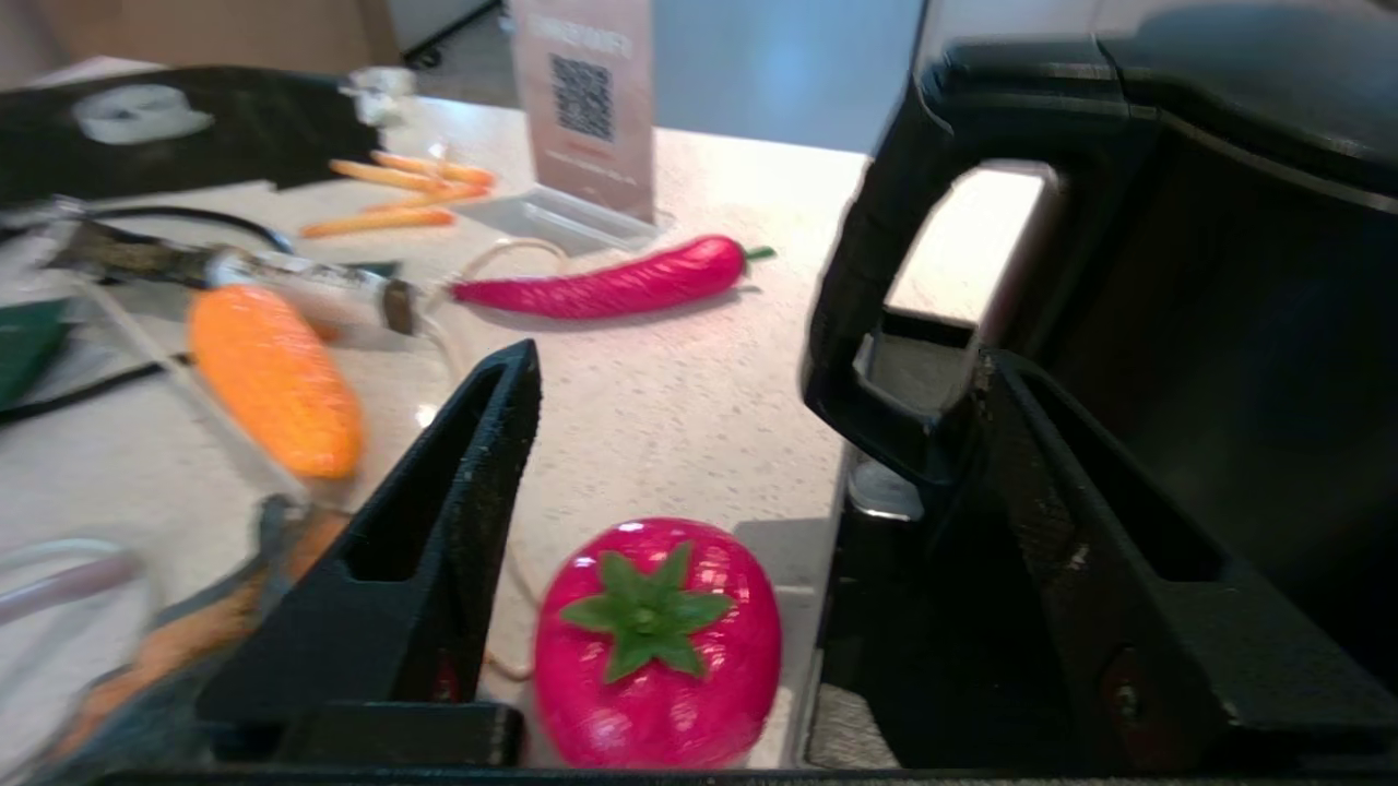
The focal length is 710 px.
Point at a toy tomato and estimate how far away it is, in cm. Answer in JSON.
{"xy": [655, 644], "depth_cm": 19.0}
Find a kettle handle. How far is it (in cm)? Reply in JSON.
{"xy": [874, 274], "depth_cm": 20.8}
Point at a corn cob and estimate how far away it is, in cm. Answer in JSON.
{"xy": [274, 376], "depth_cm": 30.9}
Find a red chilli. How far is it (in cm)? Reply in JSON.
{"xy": [612, 286], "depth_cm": 38.2}
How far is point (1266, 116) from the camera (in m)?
0.144
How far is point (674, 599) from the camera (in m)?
0.199
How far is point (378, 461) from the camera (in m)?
0.318
